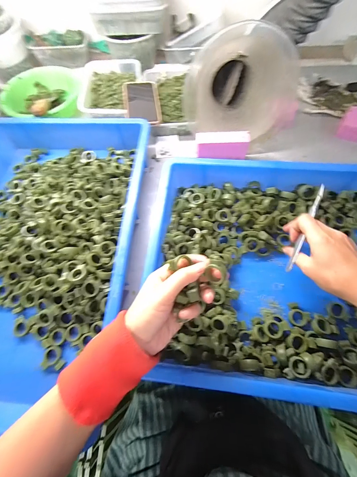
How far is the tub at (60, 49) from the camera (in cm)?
65.1
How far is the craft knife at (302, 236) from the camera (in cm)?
33.9
